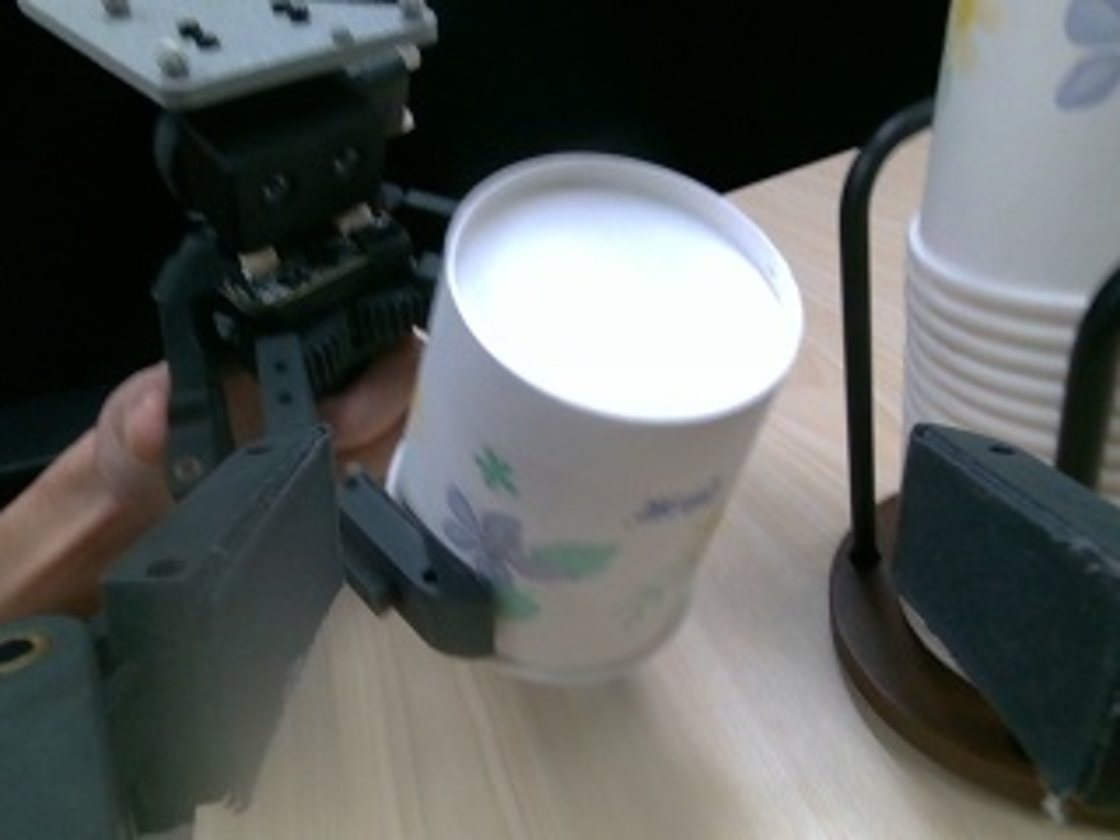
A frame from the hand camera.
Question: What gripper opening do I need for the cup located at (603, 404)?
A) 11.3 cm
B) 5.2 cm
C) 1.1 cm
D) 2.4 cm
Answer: B) 5.2 cm

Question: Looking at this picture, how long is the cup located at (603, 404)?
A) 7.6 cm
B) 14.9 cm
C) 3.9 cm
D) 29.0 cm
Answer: A) 7.6 cm

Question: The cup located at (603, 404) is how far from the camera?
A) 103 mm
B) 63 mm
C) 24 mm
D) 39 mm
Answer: A) 103 mm

